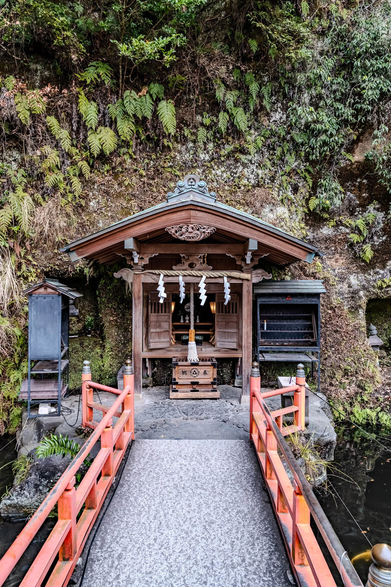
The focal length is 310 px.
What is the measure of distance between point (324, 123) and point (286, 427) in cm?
880

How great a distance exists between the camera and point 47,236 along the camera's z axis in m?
8.80

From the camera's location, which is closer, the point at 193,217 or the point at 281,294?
the point at 193,217

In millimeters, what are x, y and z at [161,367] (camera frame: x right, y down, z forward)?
(-942, 2018, 8641)

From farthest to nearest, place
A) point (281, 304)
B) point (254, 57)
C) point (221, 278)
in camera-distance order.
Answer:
point (254, 57)
point (281, 304)
point (221, 278)

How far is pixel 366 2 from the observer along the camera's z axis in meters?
9.80

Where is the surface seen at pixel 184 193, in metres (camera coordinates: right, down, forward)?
(-0.22, -1.99, 6.28)

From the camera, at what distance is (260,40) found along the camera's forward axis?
32.5ft

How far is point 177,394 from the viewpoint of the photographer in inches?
288

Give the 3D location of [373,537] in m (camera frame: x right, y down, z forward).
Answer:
(2.86, 3.93, 5.07)

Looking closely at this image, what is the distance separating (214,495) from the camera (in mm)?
3992

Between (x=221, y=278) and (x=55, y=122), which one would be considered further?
(x=55, y=122)

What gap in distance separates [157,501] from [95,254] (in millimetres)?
4815

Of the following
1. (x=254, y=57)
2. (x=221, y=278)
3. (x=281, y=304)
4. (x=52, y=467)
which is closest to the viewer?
(x=52, y=467)

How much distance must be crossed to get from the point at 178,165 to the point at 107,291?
4.45 m

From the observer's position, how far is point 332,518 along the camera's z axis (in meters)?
5.46

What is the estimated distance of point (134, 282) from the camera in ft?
23.0

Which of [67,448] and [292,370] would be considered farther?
[292,370]

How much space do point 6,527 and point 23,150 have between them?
9.07m

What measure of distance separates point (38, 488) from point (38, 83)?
1092 centimetres

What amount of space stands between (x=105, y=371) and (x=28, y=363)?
291cm

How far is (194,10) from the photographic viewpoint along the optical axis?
8906mm

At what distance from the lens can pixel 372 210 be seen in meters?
9.63
